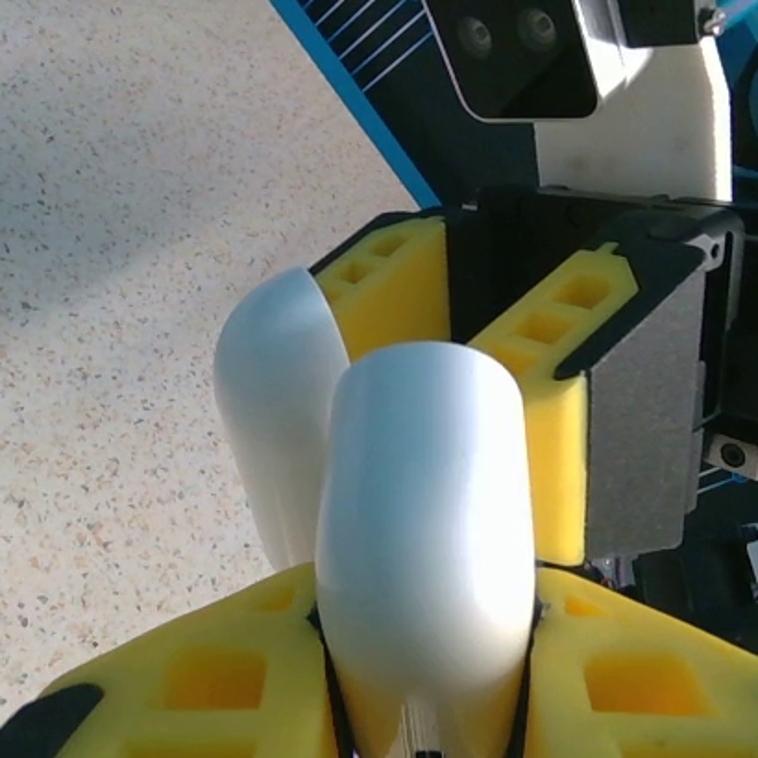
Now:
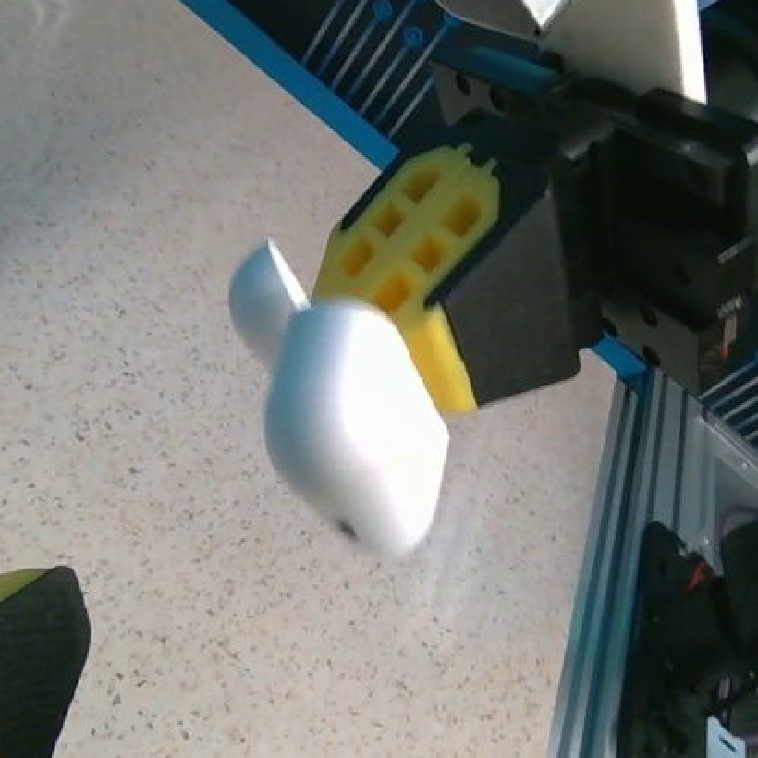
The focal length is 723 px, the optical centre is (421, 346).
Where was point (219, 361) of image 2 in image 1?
[151, 227]
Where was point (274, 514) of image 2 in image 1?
[182, 404]
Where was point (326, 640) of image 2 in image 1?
[215, 555]
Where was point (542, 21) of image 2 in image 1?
moved
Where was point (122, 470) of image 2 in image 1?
[15, 300]
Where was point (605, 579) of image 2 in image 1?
hidden
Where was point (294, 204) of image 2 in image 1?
[261, 110]
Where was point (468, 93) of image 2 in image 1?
moved
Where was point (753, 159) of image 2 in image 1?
moved
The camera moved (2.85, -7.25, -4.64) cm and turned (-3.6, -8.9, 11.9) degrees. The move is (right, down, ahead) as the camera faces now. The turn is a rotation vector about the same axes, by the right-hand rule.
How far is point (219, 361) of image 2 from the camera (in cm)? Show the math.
Match in image 1: (151, 227)
Lens distortion: small
With the camera's turn undone = (151, 227) rotated by (3.6, 8.9, -11.9) degrees = (248, 232)
Shift in y = 232 − 361 = -129 px
Pixels from centre = 232 − 346 = -114 px
Depth = (focal length × move down − pixels from centre × move ahead) ÷ shift = (723 × (-7.25) − (-114) × (-4.64)) ÷ (-129) = (-5241.75 − 528.96) ÷ (-129) = -5770.71 ÷ (-129) = 44.7 cm
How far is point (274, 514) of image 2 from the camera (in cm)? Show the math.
Match in image 1: (182, 404)
Lens distortion: small
With the camera's turn undone = (182, 404) rotated by (3.6, 8.9, -11.9) degrees = (313, 392)
Shift in y = 392 − 514 = -122 px
Pixels from centre = 392 − 346 = 46 px
Depth = (focal length × move down − pixels from centre × move ahead) ÷ shift = (723 × (-7.25) − 46 × (-4.64)) ÷ (-122) = (-5241.75 − (-213.44)) ÷ (-122) = -5028.31 ÷ (-122) = 41.2 cm
